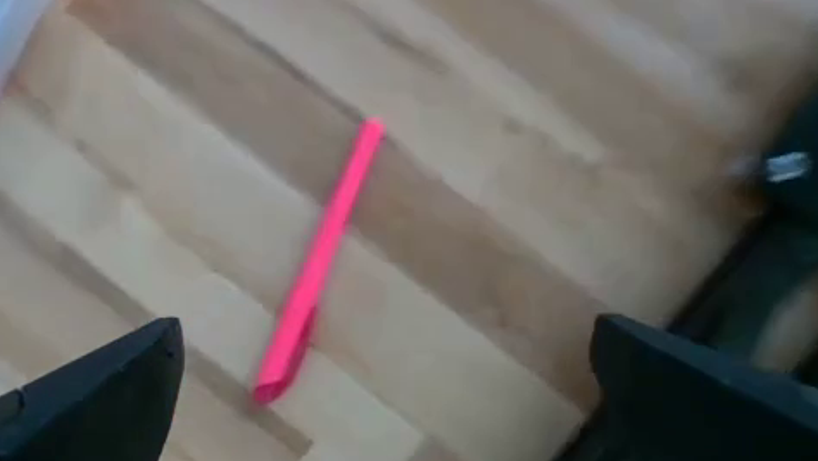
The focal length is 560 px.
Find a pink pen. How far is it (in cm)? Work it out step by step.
Location: (318, 268)
Edge pixels: (265, 405), (374, 120)
Size in pixels = √((374 - 265)² + (405 - 120)²) = 305 px
True size ≈ 14.0 cm
Distance from the camera = focal length × true size / size in pixels = 560 × 14.0 / 305 = 25.7 cm
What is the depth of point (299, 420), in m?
0.262
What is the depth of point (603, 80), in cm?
24.8
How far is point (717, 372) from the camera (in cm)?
7.9
